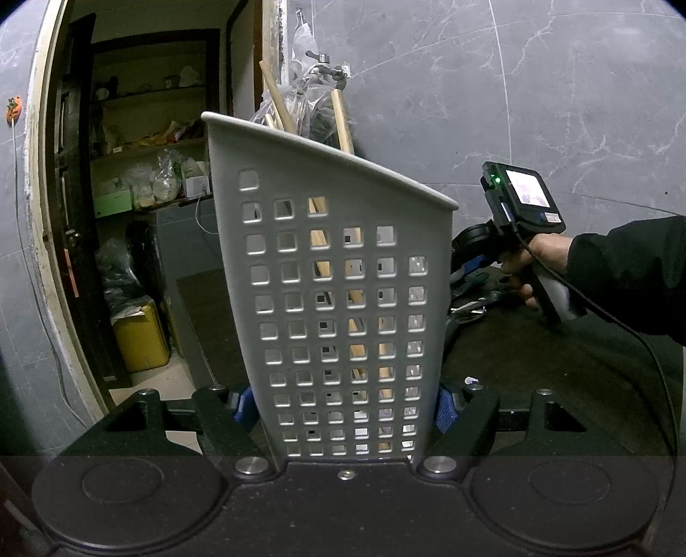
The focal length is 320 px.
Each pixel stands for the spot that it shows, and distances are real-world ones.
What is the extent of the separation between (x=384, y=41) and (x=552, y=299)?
0.669 m

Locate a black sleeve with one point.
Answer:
(626, 274)

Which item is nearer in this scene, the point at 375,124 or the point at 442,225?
the point at 442,225

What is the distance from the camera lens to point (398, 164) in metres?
0.664

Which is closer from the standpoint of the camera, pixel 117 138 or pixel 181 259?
pixel 181 259

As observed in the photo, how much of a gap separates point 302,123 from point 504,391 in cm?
58.3

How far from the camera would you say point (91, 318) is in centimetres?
119.1

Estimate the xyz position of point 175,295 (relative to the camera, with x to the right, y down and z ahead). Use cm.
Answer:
(-66.7, 1.7, 112.2)

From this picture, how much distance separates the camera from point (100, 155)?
1370 millimetres

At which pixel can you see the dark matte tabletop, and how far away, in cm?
(536, 364), 24.3 cm

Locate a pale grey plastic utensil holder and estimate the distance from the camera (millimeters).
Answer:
[339, 300], 92 millimeters

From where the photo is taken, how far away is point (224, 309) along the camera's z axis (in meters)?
0.402

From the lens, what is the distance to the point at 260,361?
0.099 m

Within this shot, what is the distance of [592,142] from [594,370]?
330mm

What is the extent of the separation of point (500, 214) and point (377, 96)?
0.515 m

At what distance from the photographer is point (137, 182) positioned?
1584 millimetres

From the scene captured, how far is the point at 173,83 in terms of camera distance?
1485 millimetres

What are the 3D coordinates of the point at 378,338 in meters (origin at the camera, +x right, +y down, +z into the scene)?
(0.010, 0.014, 0.097)

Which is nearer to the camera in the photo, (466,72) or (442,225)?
(442,225)

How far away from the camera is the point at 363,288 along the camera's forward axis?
0.091 metres
